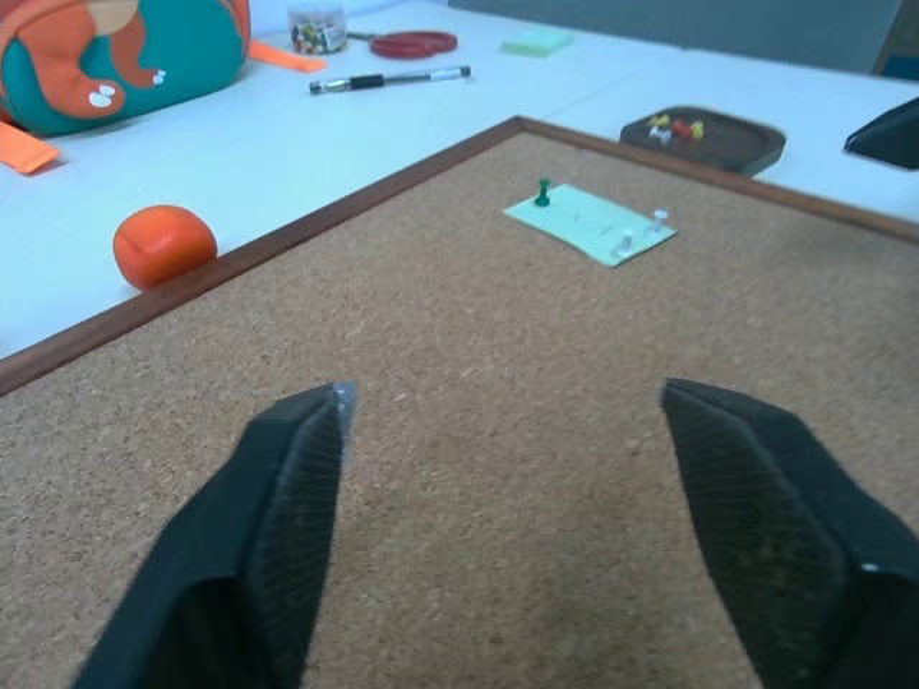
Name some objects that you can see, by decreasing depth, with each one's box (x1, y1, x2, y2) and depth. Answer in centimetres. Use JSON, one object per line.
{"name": "green sticky note pad", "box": [501, 29, 574, 57], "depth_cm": 59.1}
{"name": "red scissors", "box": [349, 32, 458, 59], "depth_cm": 58.3}
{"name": "clear plastic container", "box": [289, 3, 347, 55], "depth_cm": 56.8}
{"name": "black pen", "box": [310, 66, 471, 95], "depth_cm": 51.3}
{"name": "black tray", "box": [620, 106, 785, 177], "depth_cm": 35.6}
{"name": "green sticky note pad", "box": [504, 185, 676, 267], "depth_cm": 27.2}
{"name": "orange ball", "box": [113, 205, 217, 290], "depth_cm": 24.0}
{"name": "brown cork board", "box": [0, 131, 919, 689], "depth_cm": 15.8}

